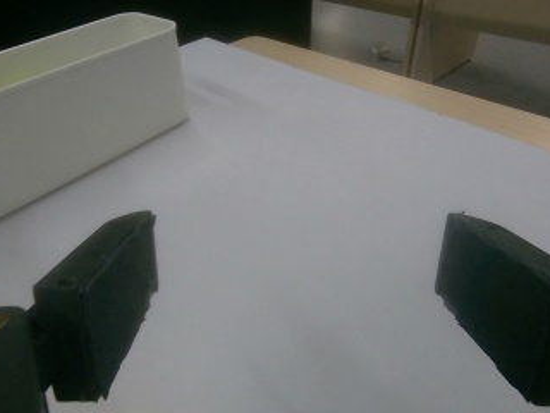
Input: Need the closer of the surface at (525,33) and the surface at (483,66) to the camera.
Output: surface at (525,33)
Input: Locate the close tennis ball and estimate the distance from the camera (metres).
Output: not in the image
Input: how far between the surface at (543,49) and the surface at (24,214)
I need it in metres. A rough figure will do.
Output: 2.72
